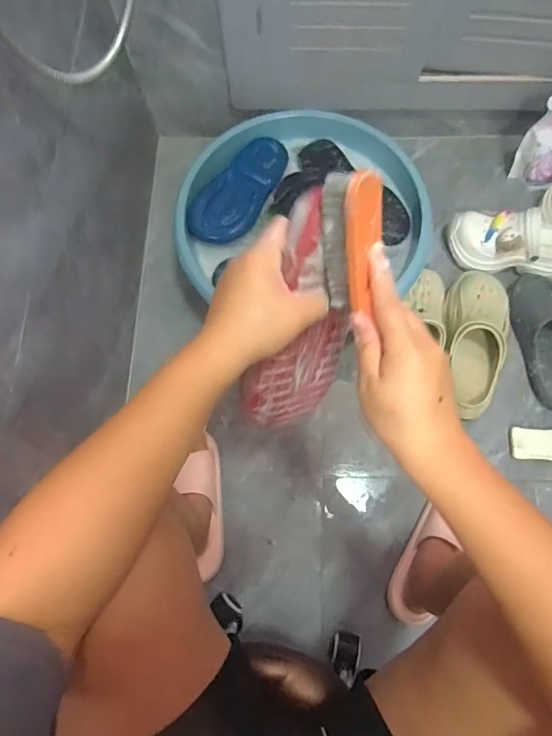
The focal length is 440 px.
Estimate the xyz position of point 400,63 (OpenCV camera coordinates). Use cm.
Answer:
(24.1, -58.8, 87.2)

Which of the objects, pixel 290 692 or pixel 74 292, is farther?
pixel 74 292

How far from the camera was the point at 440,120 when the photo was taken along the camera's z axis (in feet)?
3.45

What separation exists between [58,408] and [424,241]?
25.65 inches

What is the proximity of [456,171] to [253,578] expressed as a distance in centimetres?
99.4

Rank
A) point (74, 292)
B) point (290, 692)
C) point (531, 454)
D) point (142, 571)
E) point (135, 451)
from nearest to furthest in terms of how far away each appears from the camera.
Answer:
point (135, 451)
point (142, 571)
point (290, 692)
point (74, 292)
point (531, 454)

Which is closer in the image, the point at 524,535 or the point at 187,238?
the point at 524,535

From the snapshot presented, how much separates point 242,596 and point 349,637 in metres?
0.20

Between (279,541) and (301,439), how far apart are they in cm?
19.2

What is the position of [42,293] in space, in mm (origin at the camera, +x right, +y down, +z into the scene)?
(-305, -97, 580)

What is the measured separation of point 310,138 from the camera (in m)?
0.89

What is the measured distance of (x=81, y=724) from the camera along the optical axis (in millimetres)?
339

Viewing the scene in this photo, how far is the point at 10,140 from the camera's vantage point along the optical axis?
512 millimetres

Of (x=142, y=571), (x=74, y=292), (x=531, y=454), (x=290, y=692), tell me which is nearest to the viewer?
(x=142, y=571)

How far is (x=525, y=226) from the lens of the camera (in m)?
0.85

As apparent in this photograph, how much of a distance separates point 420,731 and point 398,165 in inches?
33.71

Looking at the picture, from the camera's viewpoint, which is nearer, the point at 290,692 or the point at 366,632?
the point at 290,692

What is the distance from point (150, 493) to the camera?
0.31m

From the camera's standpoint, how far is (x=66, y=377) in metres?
0.65

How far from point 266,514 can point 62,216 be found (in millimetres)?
599

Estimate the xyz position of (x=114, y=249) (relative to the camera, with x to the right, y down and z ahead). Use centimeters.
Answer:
(-29.0, -21.3, 80.3)

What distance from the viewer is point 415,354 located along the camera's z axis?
0.30m

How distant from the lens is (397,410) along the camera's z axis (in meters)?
0.31
